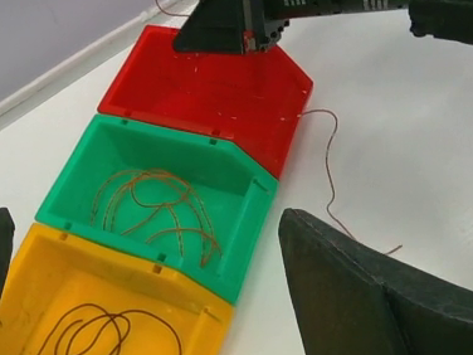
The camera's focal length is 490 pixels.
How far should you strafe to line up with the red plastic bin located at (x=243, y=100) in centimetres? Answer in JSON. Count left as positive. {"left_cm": -9.1}
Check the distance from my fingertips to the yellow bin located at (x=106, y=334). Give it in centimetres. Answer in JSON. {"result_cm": 31.8}
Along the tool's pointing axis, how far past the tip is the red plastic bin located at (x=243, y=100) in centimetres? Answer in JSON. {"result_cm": 30.5}
